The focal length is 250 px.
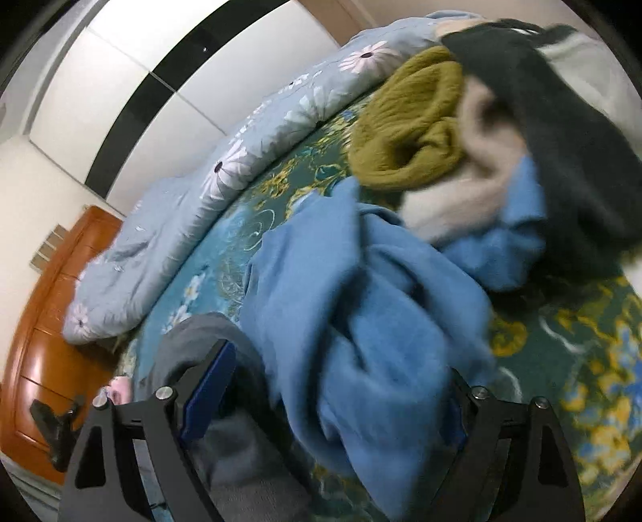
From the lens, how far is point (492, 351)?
0.12 m

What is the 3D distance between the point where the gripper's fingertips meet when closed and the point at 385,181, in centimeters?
15.3

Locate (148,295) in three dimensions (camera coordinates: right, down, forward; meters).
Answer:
(-0.558, 0.064, 0.657)

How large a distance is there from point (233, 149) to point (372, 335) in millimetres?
611

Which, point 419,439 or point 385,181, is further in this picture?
point 385,181

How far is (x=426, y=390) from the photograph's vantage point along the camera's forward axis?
0.246ft

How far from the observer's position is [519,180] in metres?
0.09

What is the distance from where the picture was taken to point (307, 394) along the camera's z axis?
3.78 inches

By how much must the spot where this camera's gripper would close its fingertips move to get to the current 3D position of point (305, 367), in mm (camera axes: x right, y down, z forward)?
(-7, 1, -34)

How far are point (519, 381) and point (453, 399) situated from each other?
0.255ft

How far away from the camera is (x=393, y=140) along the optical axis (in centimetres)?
19.3

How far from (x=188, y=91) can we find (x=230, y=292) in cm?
167.9

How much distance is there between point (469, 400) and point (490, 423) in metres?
0.02

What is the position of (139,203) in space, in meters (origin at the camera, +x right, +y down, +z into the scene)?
(-1.101, -0.442, 1.160)

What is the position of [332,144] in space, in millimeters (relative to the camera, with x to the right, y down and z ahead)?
(23, -233, 390)

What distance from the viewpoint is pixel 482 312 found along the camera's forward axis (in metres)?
0.10

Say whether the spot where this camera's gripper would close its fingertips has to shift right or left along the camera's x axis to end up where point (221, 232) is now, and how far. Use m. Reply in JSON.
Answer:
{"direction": "left", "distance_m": 0.225}

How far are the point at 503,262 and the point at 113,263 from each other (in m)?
1.26

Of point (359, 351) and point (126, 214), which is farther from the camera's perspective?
point (126, 214)

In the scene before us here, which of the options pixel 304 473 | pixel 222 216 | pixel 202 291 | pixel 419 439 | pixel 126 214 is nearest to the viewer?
pixel 419 439

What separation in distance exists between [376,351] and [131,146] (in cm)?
207.8

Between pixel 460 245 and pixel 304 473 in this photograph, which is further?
pixel 304 473

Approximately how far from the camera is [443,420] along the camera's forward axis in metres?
0.07

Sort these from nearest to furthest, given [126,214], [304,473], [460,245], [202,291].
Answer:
[460,245]
[304,473]
[202,291]
[126,214]

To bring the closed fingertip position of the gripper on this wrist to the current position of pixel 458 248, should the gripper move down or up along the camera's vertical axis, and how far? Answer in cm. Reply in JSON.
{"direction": "up", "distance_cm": 5.4}

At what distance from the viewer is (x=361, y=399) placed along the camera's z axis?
8.1cm

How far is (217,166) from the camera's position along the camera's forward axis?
0.56 meters
